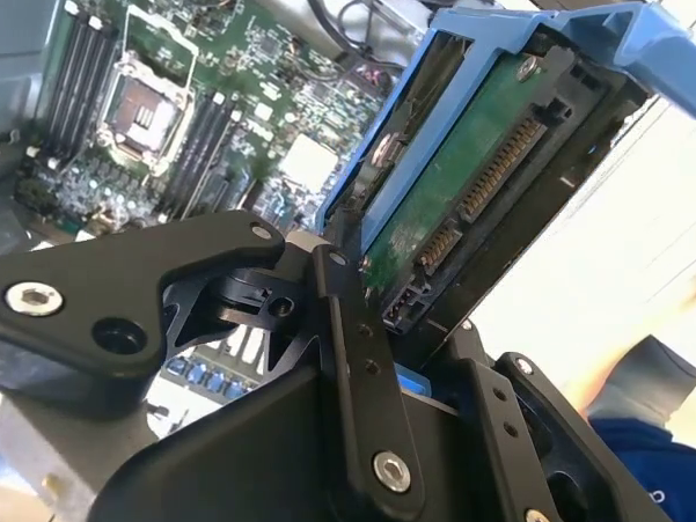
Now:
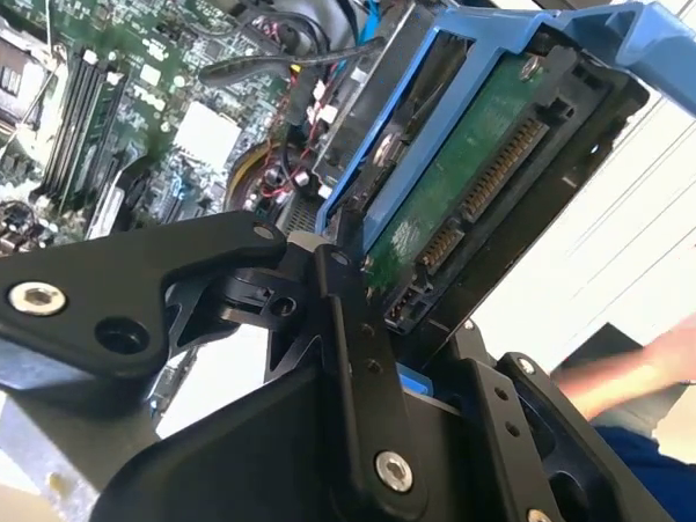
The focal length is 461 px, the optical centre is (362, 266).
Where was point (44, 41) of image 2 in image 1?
[181, 85]
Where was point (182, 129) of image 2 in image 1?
[286, 156]
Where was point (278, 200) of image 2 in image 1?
hidden
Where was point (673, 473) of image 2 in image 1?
[688, 461]
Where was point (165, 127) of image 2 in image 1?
[271, 155]
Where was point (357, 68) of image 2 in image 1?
hidden
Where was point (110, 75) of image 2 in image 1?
[234, 113]
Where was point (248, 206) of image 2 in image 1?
hidden
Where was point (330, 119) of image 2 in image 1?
hidden
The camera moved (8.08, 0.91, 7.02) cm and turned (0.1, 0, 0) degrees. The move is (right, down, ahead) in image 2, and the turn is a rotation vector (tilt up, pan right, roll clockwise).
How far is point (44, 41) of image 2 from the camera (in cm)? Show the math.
In image 1: (181, 85)
Lens distortion: small
With the camera's turn undone = (181, 85) rotated by (-0.1, 0, 0) degrees = (181, 86)
Shift in x = 181 - 44 = 137 px
Pixels from centre = 181 - 362 = -181 px
Depth = (focal length × move right - pixels from centre × move ahead) / shift = (461 × 8.08 - (-181) × 7.02) / 137 = (3724.88 - (-1270.62)) / 137 = 4995.5 / 137 = 36.5 cm
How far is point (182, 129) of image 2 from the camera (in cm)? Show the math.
In image 1: (286, 156)
Lens distortion: small
With the camera's turn undone = (286, 156) rotated by (-0.1, 0, 0) degrees = (286, 157)
Shift in x = 286 - 182 = 104 px
Pixels from centre = 286 - 362 = -76 px
Depth = (focal length × move right - pixels from centre × move ahead) / shift = (461 × 8.08 - (-76) × 7.02) / 104 = (3724.88 - (-533.52)) / 104 = 4258.4 / 104 = 40.9 cm
